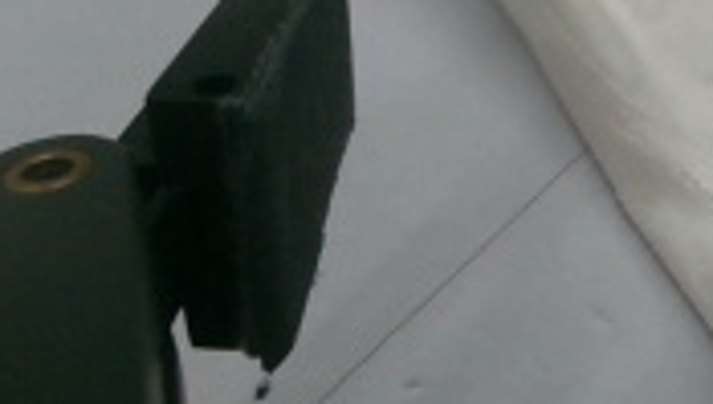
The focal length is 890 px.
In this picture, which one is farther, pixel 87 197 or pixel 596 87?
pixel 596 87

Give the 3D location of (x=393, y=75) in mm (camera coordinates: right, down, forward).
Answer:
(7, -24, 169)

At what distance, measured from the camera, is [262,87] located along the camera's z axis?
0.271 ft

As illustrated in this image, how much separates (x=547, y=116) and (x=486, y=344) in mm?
45

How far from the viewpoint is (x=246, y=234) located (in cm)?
8.4

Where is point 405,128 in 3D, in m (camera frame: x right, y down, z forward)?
(0.010, -0.014, 0.165)

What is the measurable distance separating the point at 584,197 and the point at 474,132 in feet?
0.078

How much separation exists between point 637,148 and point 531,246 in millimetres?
26

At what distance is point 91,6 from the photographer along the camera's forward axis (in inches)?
6.82

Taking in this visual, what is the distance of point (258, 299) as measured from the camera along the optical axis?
0.088 metres

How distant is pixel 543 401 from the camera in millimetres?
148

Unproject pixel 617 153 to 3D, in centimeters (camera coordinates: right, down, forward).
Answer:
(4.7, -0.8, 15.3)

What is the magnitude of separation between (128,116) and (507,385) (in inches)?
3.20

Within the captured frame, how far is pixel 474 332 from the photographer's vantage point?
152 mm

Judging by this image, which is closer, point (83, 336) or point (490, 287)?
point (83, 336)

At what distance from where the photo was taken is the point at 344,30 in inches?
4.56

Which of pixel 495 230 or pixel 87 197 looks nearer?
pixel 87 197

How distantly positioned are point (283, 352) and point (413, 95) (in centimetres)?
8.4

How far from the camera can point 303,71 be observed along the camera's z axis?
0.095 meters

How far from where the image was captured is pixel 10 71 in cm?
16.9
